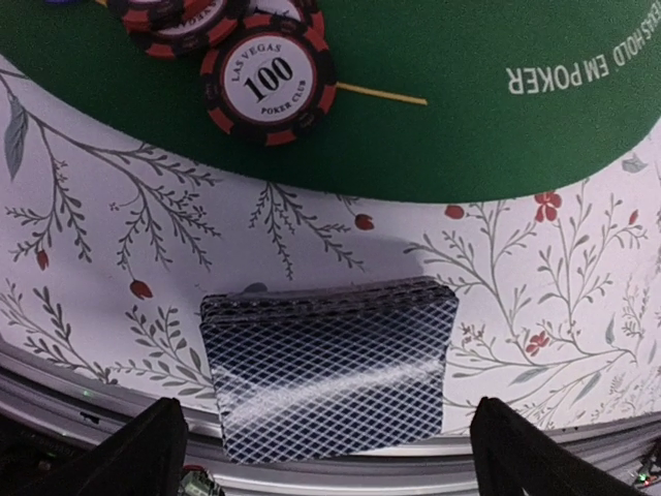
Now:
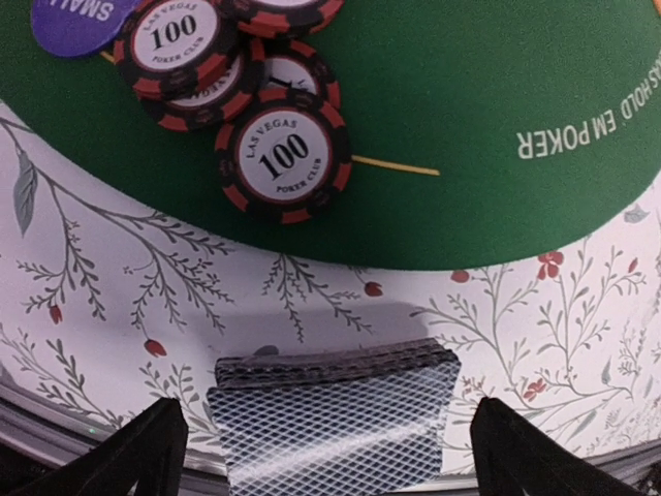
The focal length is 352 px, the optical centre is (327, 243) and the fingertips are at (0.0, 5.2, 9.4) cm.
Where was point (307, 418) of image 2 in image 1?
[298, 356]
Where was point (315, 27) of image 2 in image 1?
out of view
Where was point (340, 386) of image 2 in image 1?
[331, 318]
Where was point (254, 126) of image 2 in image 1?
[239, 51]
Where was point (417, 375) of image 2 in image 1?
[414, 309]
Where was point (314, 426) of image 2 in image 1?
[305, 366]
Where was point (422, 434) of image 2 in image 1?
[420, 380]
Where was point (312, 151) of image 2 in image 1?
[296, 73]
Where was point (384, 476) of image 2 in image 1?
[381, 426]
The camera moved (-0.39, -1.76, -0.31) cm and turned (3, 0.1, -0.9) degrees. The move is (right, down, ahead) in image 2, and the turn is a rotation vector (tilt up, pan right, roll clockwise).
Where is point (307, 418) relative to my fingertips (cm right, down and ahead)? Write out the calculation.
Match in image 1: (298, 356)
Lens distortion: too large to triangulate
Depth by eye ≈ 10.6 cm
Right of the camera ≈ -0.6 cm
Down from the camera ≈ 5.7 cm
From the fingertips = (right, down, depth) − fingertips = (-0.6, 5.7, 10.6) − (0.0, 5.2, 9.4) = (-0.6, 0.5, 1.2) cm
If I closed now, would that point be between the fingertips? maybe
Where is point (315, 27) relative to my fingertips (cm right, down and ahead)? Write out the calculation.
Match in image 1: out of view, so can't triangulate
Depth by eye ≈ 8.5 cm
Right of the camera ≈ -0.3 cm
Down from the camera ≈ -6.0 cm
From the fingertips = (right, down, depth) − fingertips = (-0.3, -6.0, 8.5) − (0.0, 5.2, 9.4) = (-0.3, -11.2, -0.9) cm
If I closed now, would that point be between the fingertips? no
